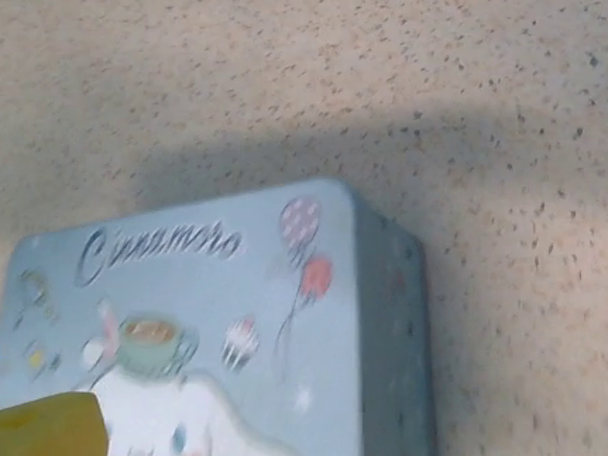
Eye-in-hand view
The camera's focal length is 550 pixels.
forward reach from the gripper tips to the blue tin at pixel 244,332	7.6 centimeters
the blue tin at pixel 244,332 L/R of the gripper	Left
